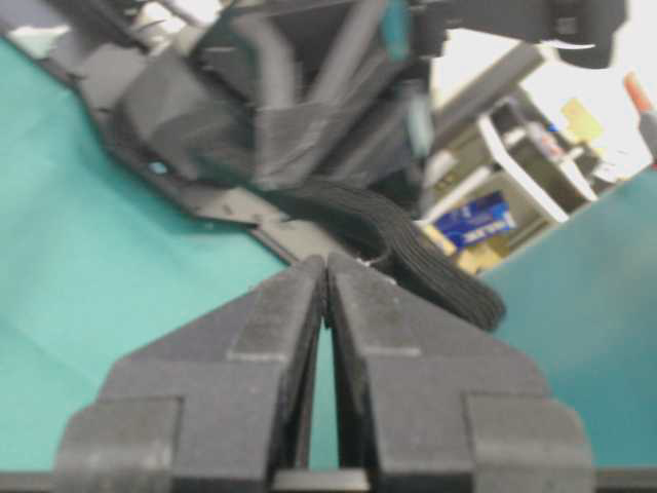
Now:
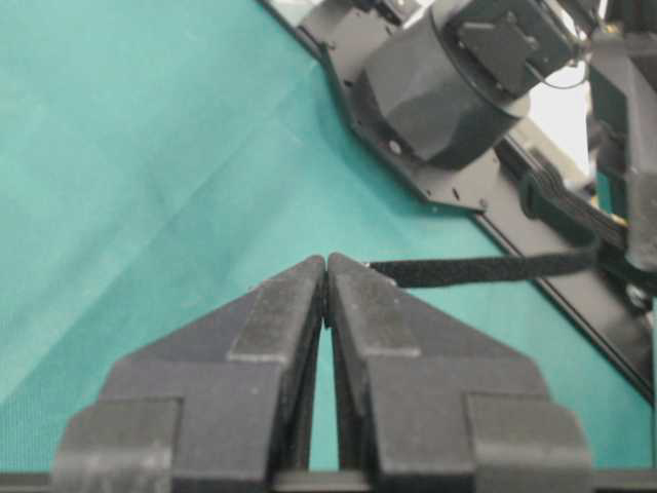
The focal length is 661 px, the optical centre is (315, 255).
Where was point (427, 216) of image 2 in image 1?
[202, 233]
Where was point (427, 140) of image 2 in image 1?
[190, 159]
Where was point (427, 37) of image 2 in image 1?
[174, 63]
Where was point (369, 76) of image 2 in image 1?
[125, 103]
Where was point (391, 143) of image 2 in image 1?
[155, 164]
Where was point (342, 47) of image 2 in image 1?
[95, 77]
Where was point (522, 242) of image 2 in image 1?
[297, 251]
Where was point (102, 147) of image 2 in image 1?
out of view
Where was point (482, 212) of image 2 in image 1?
[257, 225]
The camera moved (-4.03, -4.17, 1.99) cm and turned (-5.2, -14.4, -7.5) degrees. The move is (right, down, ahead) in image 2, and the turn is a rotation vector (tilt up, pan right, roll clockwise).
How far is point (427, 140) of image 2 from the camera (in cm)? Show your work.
Match in image 1: (190, 159)
Lens distortion: small
With the camera's turn undone = (190, 159) rotated by (5.2, 14.4, 7.5) degrees = (374, 94)
Shift in x = 374 - 427 = -53 px
Pixels from centre = 374 - 315 = 59 px
Depth = (focal length * move right - pixels from centre * move ahead) / shift = (661 * (-4.03) - 59 * 1.99) / (-53) = (-2663.83 - 117.41) / (-53) = -2781.24 / (-53) = 52.5 cm
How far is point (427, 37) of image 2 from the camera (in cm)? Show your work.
Match in image 1: (174, 63)
Lens distortion: small
With the camera's turn undone = (174, 63) rotated by (5.2, 14.4, 7.5) degrees = (371, -6)
Shift in x = 371 - 427 = -56 px
Pixels from centre = 371 - 315 = 56 px
Depth = (focal length * move right - pixels from centre * move ahead) / shift = (661 * (-4.03) - 56 * 1.99) / (-56) = (-2663.83 - 111.44) / (-56) = -2775.27 / (-56) = 49.6 cm
